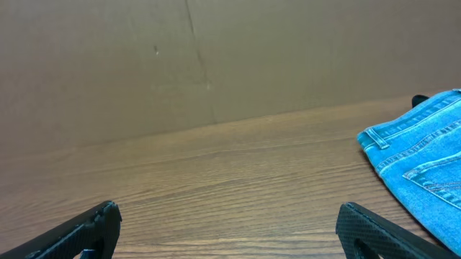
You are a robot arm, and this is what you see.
Horizontally speaking, is the blue jeans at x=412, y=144 right of the tool tip? yes
How far does the camera sit from the blue jeans? about 340 millimetres
